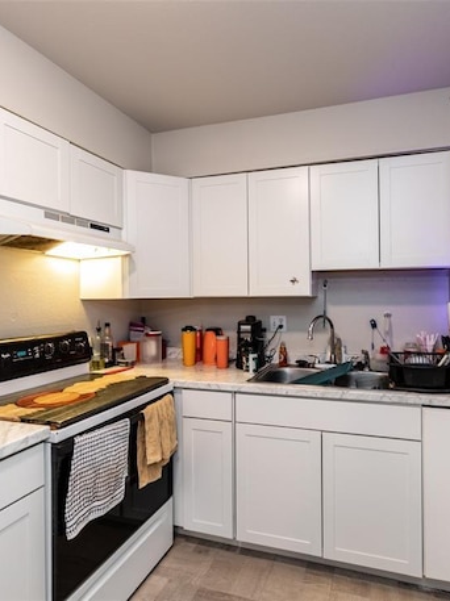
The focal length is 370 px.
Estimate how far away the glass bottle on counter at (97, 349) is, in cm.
239.5
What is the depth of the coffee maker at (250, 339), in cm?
249.6
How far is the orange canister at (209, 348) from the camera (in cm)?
256.1
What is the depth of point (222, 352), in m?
2.51
